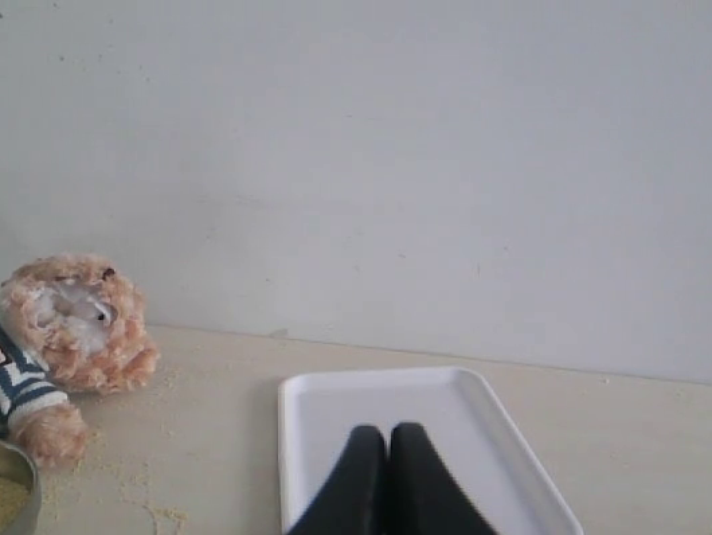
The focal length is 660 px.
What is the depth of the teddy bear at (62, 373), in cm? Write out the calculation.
Real size: about 17.8 cm
Edge pixels: (62, 254), (62, 464)
Apparent size = 464 - 254 = 210 px
Depth = focal length * real size / apparent size = 660 * 17.8 / 210 = 55.9 cm
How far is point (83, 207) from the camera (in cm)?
69.7
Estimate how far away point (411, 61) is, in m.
0.589
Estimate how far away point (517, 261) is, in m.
0.655
